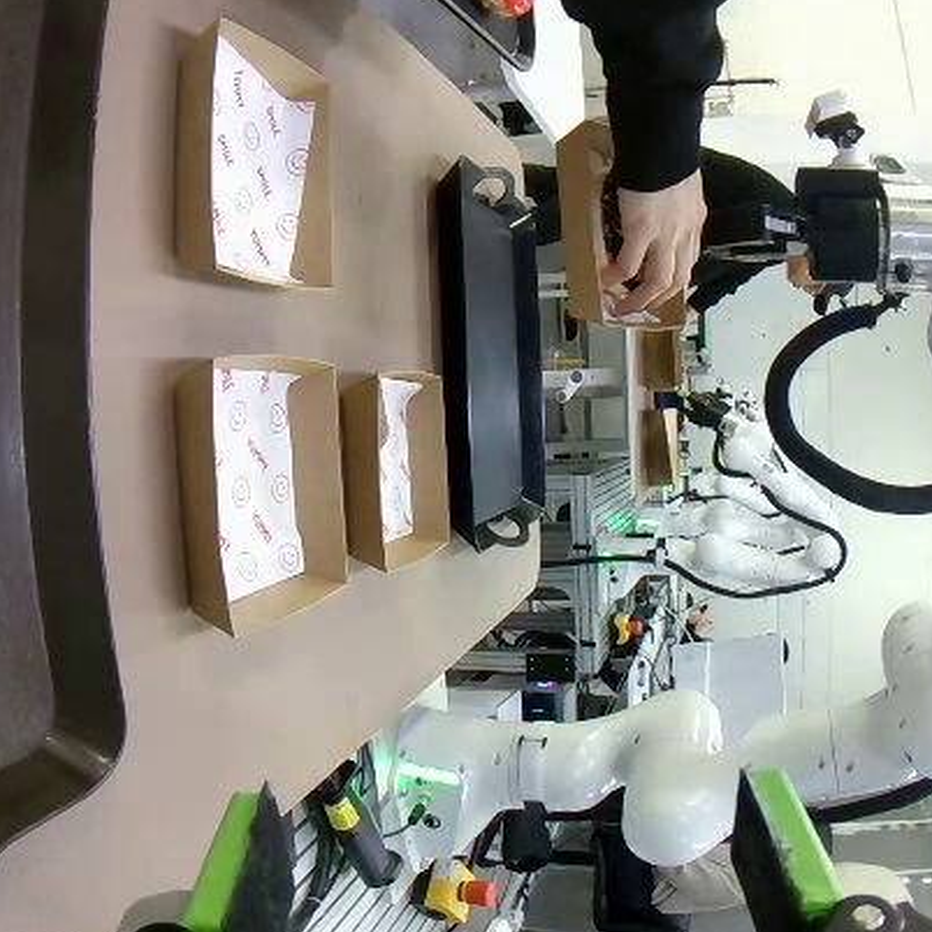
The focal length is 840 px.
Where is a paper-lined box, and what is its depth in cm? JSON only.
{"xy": [411, 418], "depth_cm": 71.9}
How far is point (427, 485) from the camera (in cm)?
74.1
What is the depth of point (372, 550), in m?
0.600
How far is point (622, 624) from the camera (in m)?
2.748
